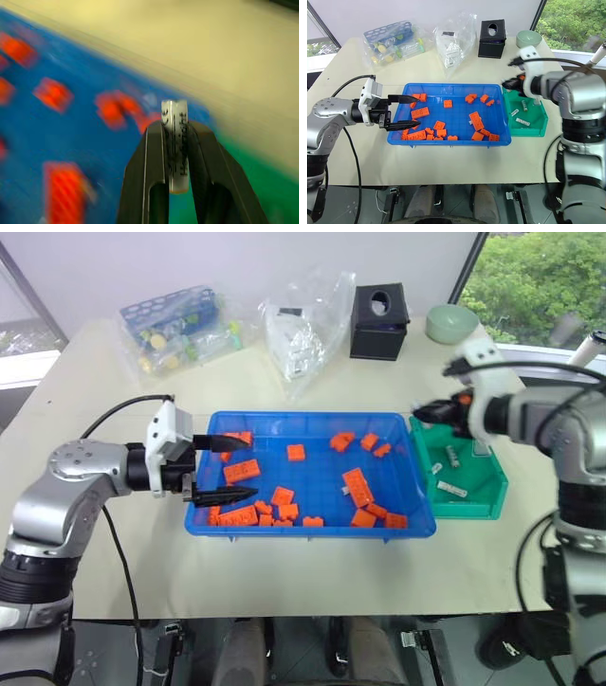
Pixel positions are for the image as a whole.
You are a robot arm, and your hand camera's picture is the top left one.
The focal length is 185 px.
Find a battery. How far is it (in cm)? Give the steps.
Location: (175, 140)
Edge pixels: (174, 101), (175, 193)
Size in pixels = √((175 − 174)² + (193 − 101)²) = 92 px
Physical size ≈ 4.5 cm
Depth = focal length × physical size / size in pixels = 185 × 4.5 / 92 = 9.0 cm
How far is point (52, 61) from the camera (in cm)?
25.3
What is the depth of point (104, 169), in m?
0.19
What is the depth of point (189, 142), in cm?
8.4
